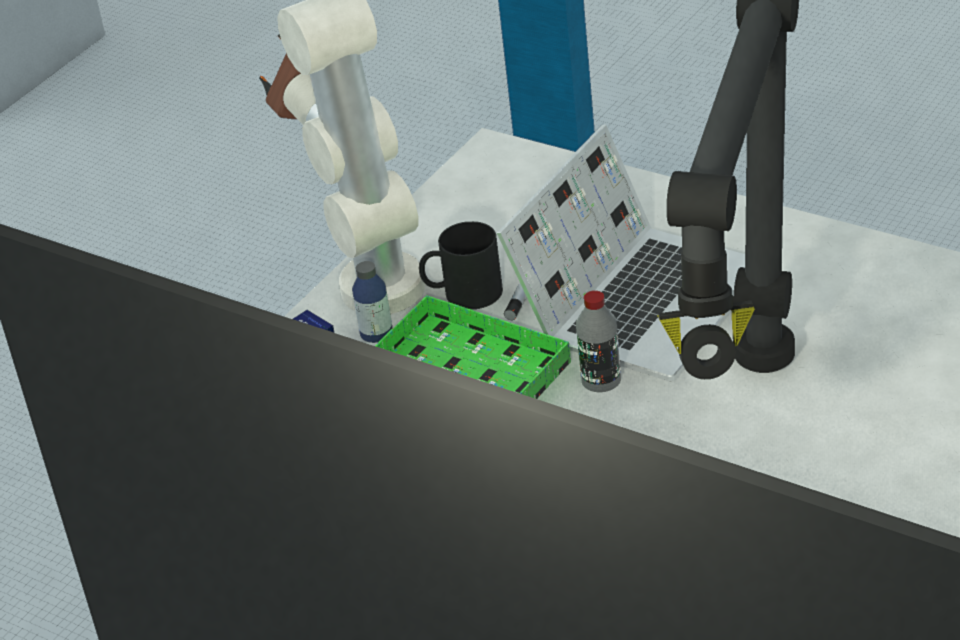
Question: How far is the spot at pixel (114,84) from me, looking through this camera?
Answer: 5.50 metres

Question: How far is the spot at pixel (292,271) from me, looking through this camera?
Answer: 4.77 metres

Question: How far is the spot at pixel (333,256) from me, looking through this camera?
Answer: 4.80 metres

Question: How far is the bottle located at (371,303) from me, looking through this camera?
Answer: 3.27 metres

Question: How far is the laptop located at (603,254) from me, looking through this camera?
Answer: 3.36 metres

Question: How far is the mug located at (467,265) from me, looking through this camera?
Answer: 3.30 metres

